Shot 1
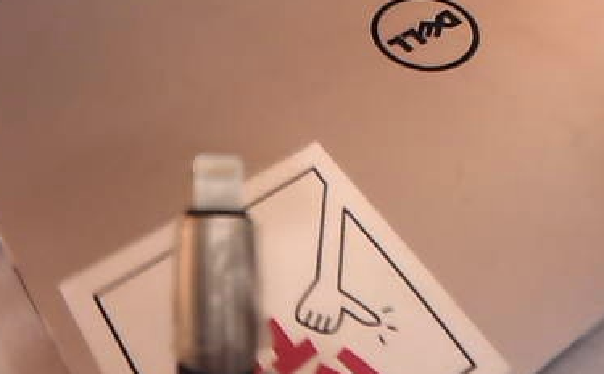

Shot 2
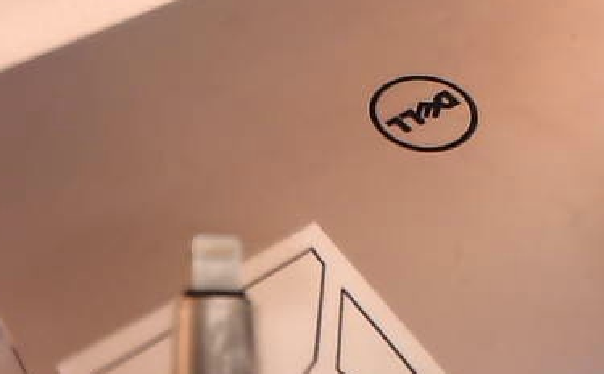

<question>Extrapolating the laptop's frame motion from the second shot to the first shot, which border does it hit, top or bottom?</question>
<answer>top</answer>
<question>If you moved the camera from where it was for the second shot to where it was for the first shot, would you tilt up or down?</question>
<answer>down</answer>
